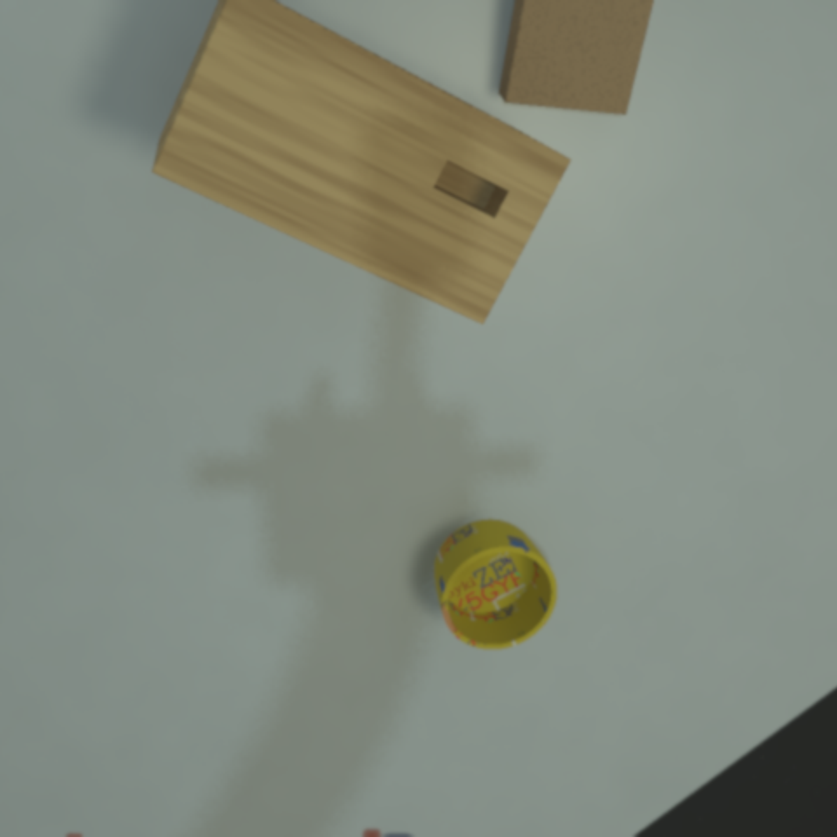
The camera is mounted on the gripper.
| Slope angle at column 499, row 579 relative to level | 0° |
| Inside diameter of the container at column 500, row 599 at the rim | 4.8 cm |
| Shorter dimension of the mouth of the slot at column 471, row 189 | 1.1 cm |
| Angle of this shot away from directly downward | 24° |
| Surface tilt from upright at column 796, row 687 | 90° |
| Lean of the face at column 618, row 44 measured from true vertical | 79° |
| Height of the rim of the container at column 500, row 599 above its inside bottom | 2.5 cm |
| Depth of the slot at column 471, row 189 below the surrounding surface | 1.7 cm |
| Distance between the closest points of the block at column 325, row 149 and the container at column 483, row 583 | 11.9 cm |
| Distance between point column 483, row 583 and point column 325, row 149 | 23.9 cm |
